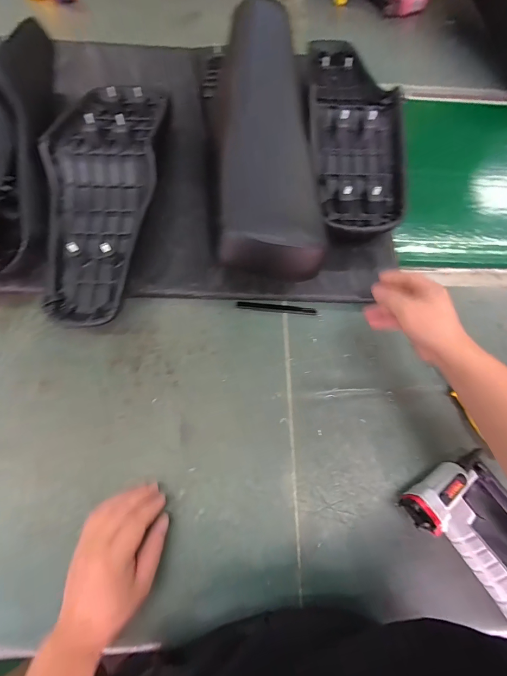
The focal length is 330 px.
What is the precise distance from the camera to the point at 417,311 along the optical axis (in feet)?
1.313

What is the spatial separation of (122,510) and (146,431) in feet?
0.376

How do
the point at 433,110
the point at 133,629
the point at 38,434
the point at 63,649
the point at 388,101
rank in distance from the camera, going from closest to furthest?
the point at 63,649, the point at 133,629, the point at 38,434, the point at 388,101, the point at 433,110

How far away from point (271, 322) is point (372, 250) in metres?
0.237

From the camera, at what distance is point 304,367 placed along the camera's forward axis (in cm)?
52.0

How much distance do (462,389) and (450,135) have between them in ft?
3.376

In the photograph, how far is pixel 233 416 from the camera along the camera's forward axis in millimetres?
485

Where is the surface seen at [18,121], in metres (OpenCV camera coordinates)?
(-0.357, -0.329, 0.495)

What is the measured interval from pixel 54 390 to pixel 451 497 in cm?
56.7

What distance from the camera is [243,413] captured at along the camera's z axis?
487 millimetres

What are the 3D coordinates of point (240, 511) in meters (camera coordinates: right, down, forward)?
(-0.018, 0.231, 0.434)

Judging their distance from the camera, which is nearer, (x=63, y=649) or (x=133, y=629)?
(x=63, y=649)

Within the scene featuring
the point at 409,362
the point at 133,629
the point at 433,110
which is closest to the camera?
the point at 133,629

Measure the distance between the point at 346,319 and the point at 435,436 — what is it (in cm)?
22.3

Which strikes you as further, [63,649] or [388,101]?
[388,101]

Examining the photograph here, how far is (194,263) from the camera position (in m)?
0.560

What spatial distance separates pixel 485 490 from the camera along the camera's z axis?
447 mm

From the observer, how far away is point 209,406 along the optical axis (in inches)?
19.26

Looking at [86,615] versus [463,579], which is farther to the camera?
[463,579]

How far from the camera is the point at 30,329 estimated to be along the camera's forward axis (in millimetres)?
539

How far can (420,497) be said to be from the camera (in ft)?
1.343

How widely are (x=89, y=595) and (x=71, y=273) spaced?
16.08 inches

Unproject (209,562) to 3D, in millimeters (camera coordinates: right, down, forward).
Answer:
(-55, 283, 411)
